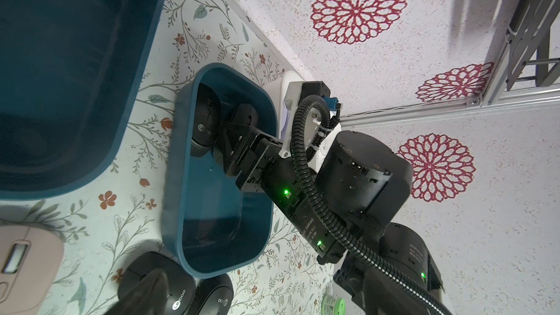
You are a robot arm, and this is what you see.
**Question:** Left/right offset of the black mouse located at 176,308 with respect to the end effector in cm?
**Answer:** 3 cm left

**Question:** Left/right offset of the small teal bin located at 215,221 with respect to the end effector in cm?
**Answer:** 8 cm left

**Question:** Checking: how far is the small teal bin located at 215,221 from my camera right now in cm?
**Answer:** about 32 cm

**Question:** the depth at the black mouse located at 176,308 in cm?
**Answer:** about 8 cm

